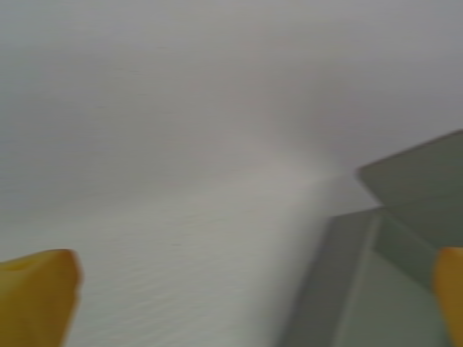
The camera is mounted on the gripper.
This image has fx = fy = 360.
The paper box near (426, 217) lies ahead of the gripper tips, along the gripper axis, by 9.5 cm.
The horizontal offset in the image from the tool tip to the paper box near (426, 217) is 10.3 cm to the right.
